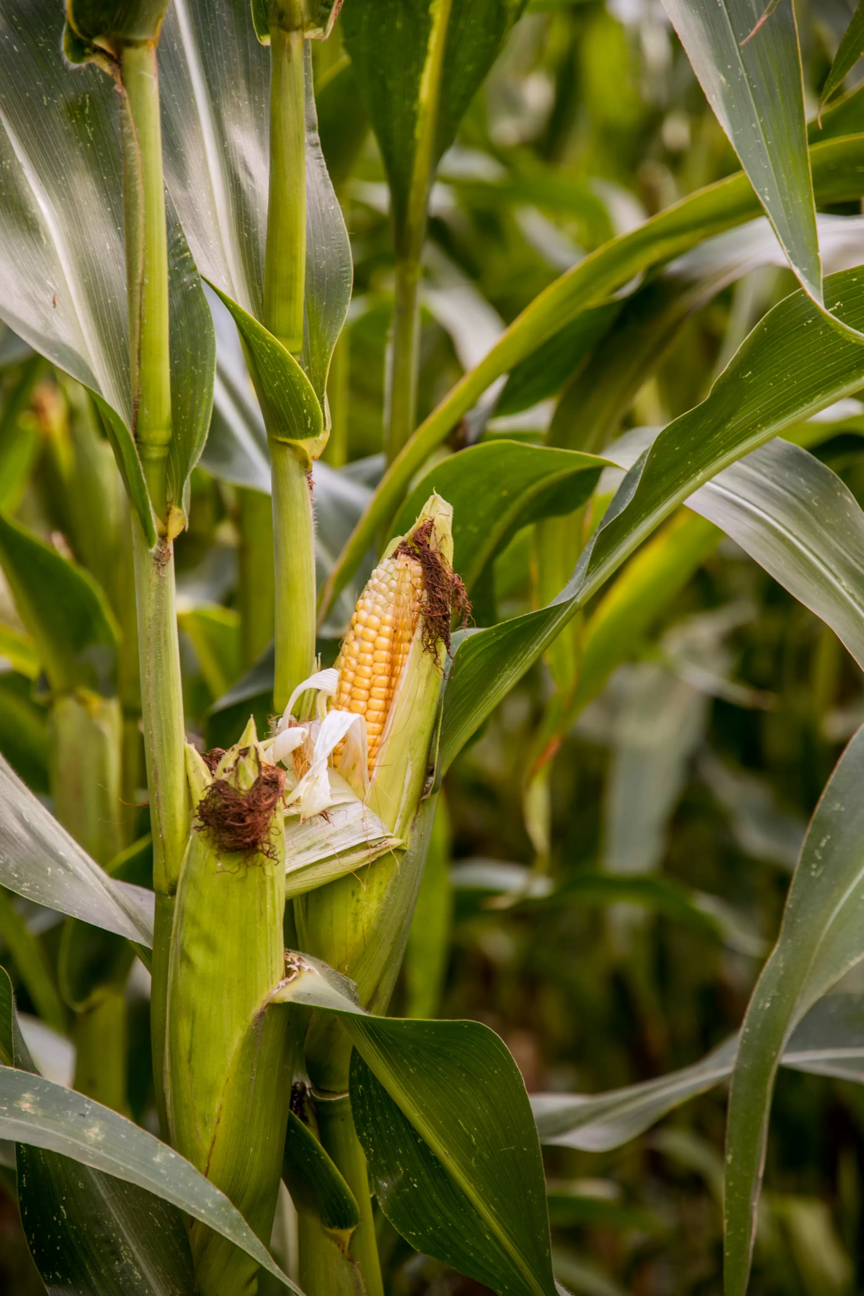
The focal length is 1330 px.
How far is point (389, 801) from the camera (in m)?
0.596
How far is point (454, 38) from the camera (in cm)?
76.3
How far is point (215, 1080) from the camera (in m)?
0.567
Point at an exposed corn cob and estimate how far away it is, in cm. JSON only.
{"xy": [398, 775], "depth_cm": 59.9}
